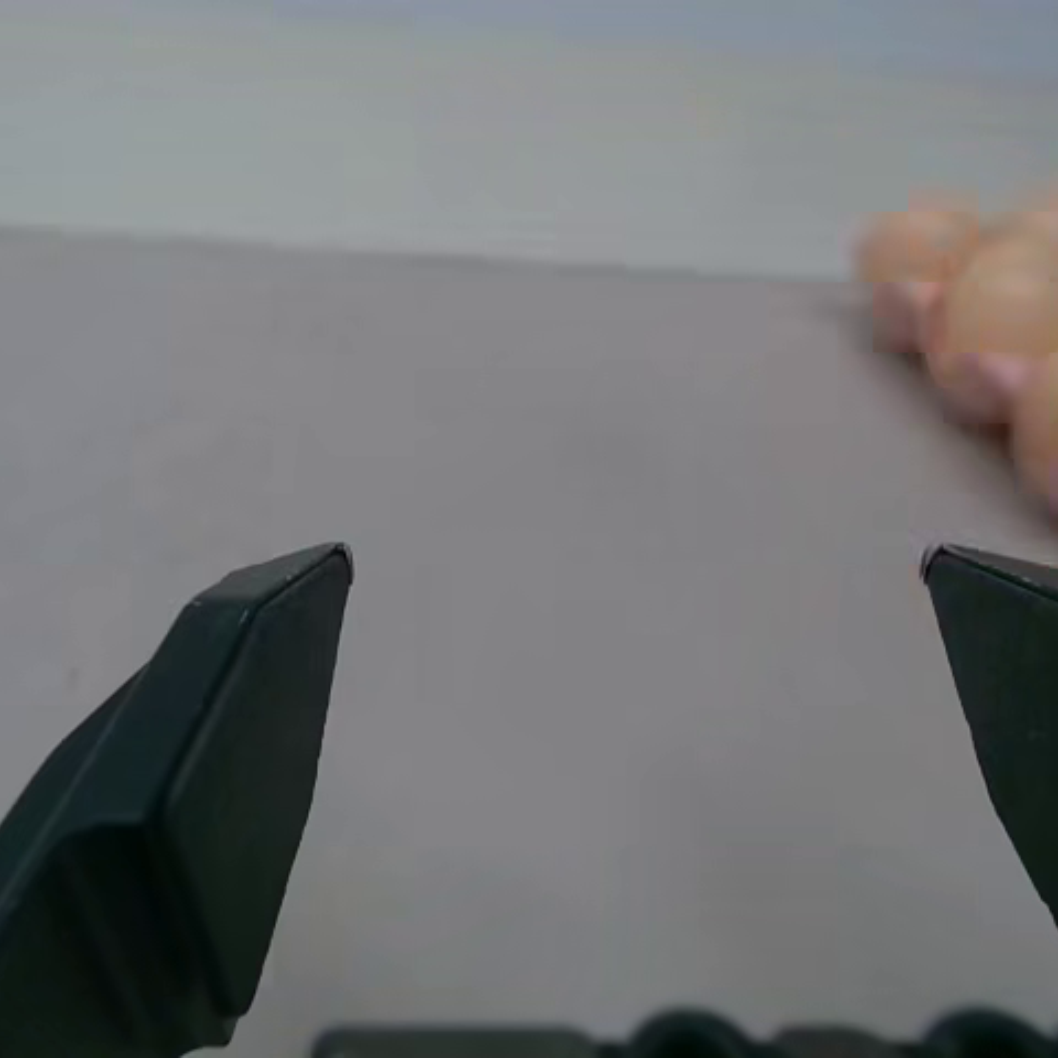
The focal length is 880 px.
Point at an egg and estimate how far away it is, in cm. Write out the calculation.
Pixel: (920, 243)
Opposite edges: (859, 243), (976, 239)
Apparent size = sqrt((976 - 859)**2 + (243 - 239)**2) = 117 px
Actual size ~ 3.6 cm
Distance from the camera = focal length * actual size / apparent size = 880 * 3.6 / 117 = 27.1 cm
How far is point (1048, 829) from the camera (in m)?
0.08
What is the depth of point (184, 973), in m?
0.07
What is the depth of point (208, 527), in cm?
20.2
